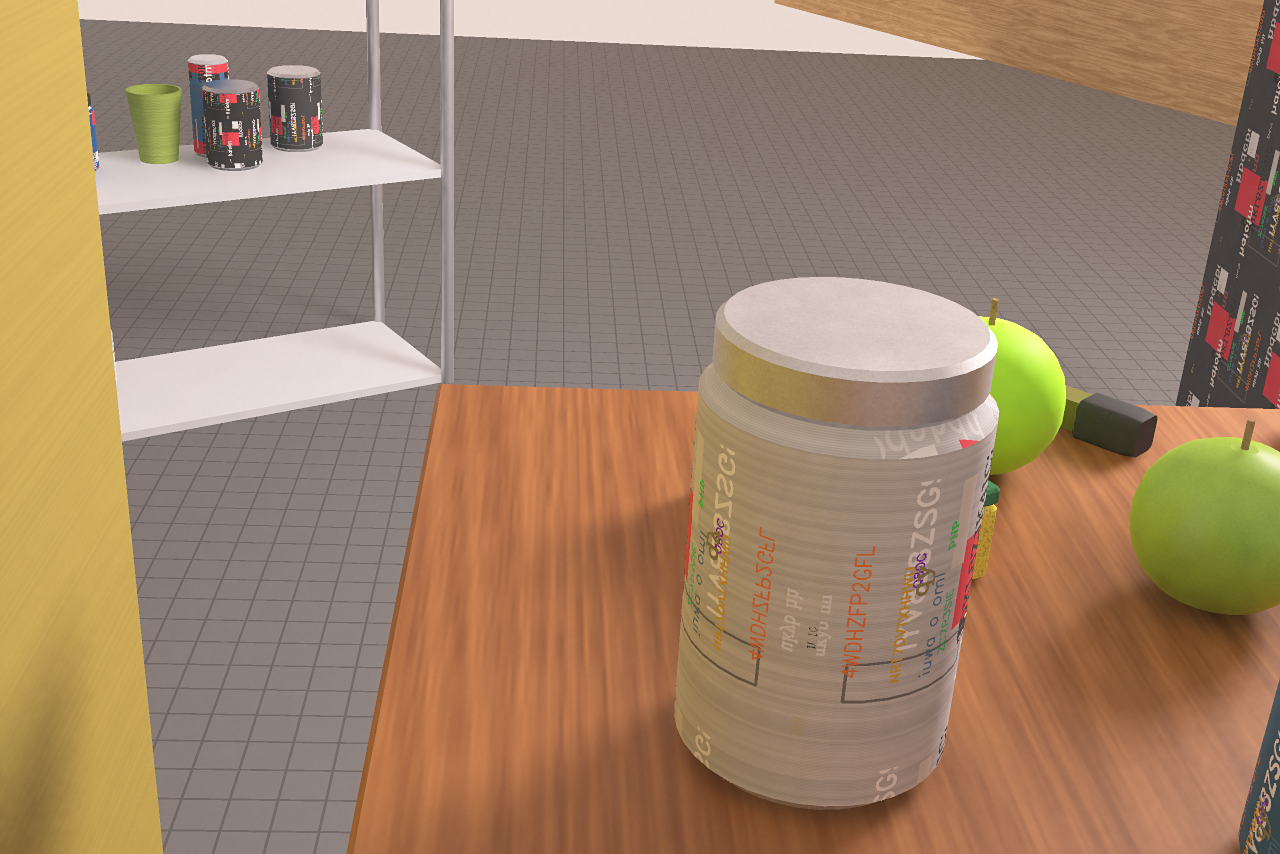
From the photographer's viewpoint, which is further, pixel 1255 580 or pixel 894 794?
pixel 1255 580

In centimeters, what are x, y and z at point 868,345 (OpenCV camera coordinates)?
(5.4, -1.9, 35.6)

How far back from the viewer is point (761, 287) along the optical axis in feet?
1.280

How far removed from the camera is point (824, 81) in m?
4.438

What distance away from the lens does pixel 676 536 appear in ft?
1.727

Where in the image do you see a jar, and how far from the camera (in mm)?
[832, 537], 354 mm

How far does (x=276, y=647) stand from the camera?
1.570 meters

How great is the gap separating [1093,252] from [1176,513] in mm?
2665

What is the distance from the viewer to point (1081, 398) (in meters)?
0.620

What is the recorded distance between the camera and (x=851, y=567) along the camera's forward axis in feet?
1.171

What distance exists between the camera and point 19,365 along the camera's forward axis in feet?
1.725

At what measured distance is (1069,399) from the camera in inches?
24.36

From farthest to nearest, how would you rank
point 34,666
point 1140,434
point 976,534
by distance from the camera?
point 1140,434 → point 34,666 → point 976,534

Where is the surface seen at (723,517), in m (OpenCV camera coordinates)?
(0.021, 0.022, 0.369)

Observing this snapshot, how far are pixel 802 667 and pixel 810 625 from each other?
1.2cm

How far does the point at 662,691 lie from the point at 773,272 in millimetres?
2387

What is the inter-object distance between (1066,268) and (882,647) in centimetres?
267.2

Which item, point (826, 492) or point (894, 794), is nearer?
point (826, 492)
